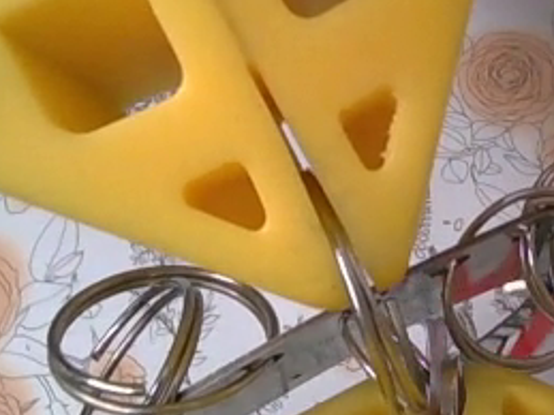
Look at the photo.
Camera distance of the spot at pixel (x=354, y=65)? Answer in a sentence. That's 64 mm.
The spot at pixel (x=142, y=71) and the spot at pixel (x=161, y=232): distance? Tell me briefly. Best guess: 18 mm.
Give me the depth of the spot at pixel (x=375, y=63). Answer in a sentence. I'd say 64 mm.
Estimate how far the spot at pixel (x=354, y=65) lies from the spot at pixel (x=88, y=161) in the physical scene. Tell me briefly. About 21 mm, straight-line.
Estimate the camera's range to the spot at pixel (x=161, y=232). Tell me briefly. 66 mm.
How far away from the viewer does the spot at pixel (x=142, y=71) sit? Answer in a sentence. It's about 77 mm away.
From the camera, how far is the spot at pixel (x=403, y=174)? Tell me briefly. Somewhere near 67 mm.
Please tell me the depth of the spot at pixel (x=88, y=161) as seen from the camera. Tell me briefly. About 64 mm from the camera.
